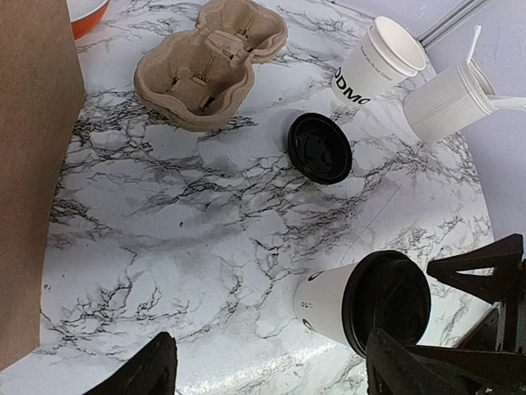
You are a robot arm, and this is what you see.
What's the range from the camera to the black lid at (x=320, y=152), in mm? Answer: roughly 339 millimetres
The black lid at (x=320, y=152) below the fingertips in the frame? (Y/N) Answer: N
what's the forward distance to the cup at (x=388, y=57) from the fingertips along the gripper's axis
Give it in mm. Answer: roughly 263 millimetres
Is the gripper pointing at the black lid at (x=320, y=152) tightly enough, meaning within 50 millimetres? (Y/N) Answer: N
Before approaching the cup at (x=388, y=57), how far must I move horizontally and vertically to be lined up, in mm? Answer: right: 141 millimetres, then up: 128 millimetres
